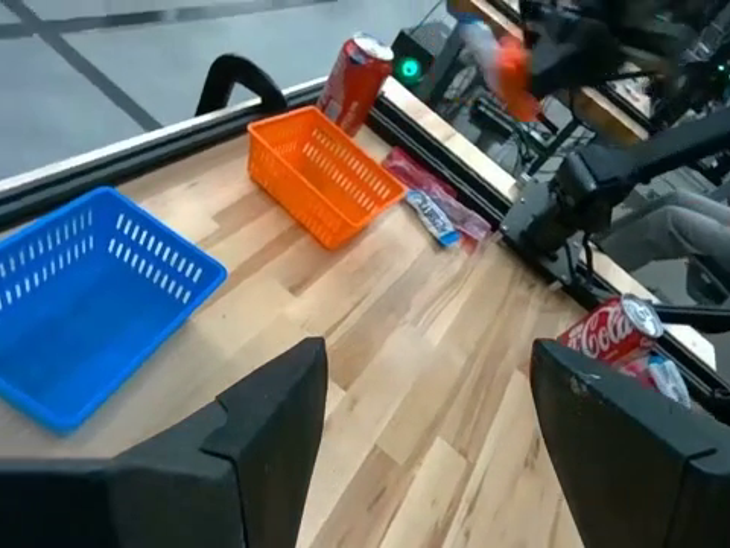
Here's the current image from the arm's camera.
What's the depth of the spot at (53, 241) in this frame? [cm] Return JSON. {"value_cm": 34.9}
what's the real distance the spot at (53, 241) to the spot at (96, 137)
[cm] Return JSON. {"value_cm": 151.6}
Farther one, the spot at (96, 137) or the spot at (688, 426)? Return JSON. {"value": "spot at (96, 137)"}
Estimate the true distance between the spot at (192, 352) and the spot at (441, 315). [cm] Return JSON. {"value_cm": 26.8}
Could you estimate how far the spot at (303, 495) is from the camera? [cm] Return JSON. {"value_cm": 8.9}
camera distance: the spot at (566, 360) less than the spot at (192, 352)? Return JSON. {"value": true}
